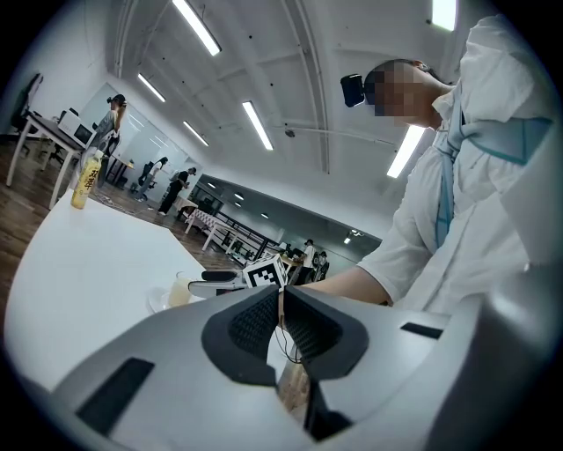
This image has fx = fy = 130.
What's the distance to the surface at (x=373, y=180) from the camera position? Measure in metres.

I'd say 2.786 m.

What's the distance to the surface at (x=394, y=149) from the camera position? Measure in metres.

I'd say 1.825 m.

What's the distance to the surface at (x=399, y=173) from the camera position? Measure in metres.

I'd say 1.599 m.

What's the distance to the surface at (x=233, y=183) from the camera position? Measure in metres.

I'd say 4.595 m.

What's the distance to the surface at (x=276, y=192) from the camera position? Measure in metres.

I'd say 3.923 m.

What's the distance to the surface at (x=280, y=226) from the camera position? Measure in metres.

I'd say 4.993 m.

